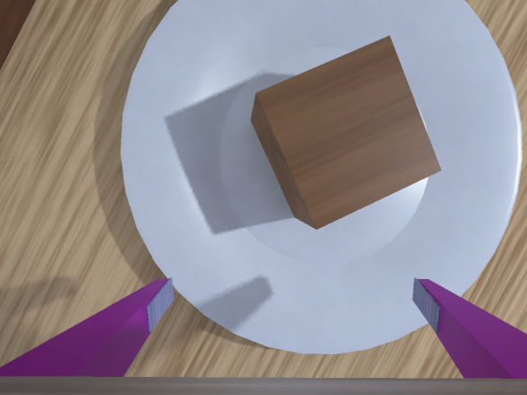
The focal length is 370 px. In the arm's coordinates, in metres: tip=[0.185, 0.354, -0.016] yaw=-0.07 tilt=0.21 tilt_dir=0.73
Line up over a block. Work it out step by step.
Block: pixel (344, 134)
Where the gripper would land: (275, 256)
Offset right in the image ≈ 0.022 m
Offset up in the image ≈ 0.060 m
Image right, in the arm's axes = (cos(yaw), sin(yaw)) = (cos(-0.07), sin(-0.07)) = (0.998, -0.070)
Image up, in the arm's axes = (-sin(yaw), cos(yaw)) = (0.070, 0.998)
Move = offset right * image right + offset up * image up = 0.022 * (0.998, -0.070) + 0.060 * (0.070, 0.998) = (0.026, 0.058) m
Target = tip + move = (0.185, 0.354) + (0.026, 0.058) = (0.211, 0.412) m
Distance to move = sqrt(0.026^2 + 0.058^2) = 0.064 m
Lined up to begin with (within 0.02 m)? 0.064 >= 0.02, so no
